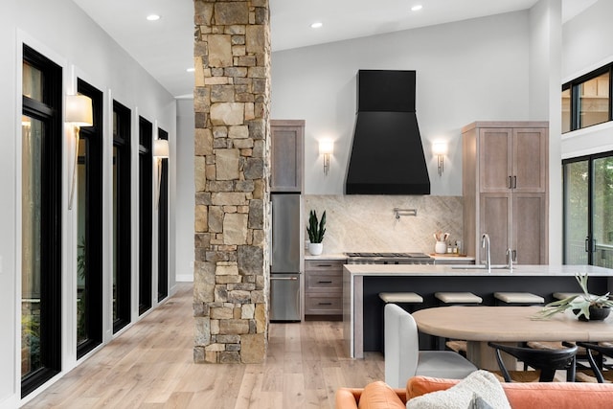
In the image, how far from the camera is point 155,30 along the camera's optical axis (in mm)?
5812

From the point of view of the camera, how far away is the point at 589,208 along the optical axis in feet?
24.7

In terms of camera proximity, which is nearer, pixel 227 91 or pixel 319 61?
pixel 227 91

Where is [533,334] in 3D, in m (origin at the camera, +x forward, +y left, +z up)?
(3.43, -1.33, -0.76)

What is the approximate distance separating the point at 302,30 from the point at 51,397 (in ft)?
15.8

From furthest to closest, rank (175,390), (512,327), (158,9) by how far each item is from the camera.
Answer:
(158,9), (175,390), (512,327)

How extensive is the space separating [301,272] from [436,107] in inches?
115

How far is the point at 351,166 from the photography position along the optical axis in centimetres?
751

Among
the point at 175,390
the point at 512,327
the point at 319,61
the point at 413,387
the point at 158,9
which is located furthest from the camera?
the point at 319,61

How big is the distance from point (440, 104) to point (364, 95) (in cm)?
111

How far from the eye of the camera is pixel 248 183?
16.8 feet

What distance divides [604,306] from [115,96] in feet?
16.0

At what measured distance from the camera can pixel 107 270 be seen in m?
5.82

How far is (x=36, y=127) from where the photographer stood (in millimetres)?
4383

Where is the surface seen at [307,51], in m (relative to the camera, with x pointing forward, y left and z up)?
(7.90, -0.02, 2.06)

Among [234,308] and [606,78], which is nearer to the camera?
[234,308]

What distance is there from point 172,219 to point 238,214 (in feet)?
14.0

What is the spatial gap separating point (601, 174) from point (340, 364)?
170 inches

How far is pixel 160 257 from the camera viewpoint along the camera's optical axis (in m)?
8.62

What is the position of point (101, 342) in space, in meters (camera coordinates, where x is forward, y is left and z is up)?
(5.72, 2.00, -1.34)

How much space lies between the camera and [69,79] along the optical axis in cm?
479

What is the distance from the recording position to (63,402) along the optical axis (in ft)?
13.4

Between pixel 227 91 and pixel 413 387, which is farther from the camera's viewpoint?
pixel 227 91
